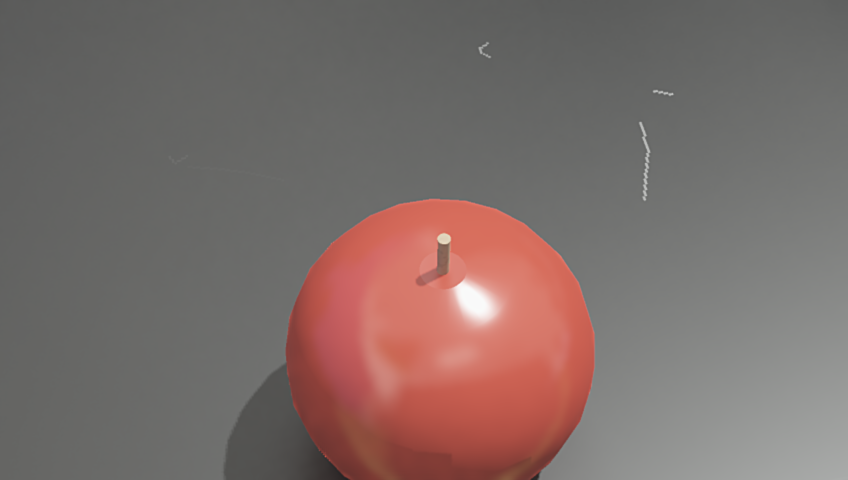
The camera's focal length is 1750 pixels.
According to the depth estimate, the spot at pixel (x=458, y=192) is 0.427 m from the camera.
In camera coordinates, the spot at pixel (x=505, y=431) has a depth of 0.338 m.
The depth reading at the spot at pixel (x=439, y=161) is 0.433 m.
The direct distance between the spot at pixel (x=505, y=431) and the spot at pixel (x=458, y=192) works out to 0.102 m.
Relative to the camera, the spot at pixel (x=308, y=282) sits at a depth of 0.356 m.
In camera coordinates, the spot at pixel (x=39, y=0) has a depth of 0.464 m.
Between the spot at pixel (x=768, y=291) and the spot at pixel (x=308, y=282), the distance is 0.118 m.
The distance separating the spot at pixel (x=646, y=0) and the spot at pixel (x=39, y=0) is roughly 0.161 m.
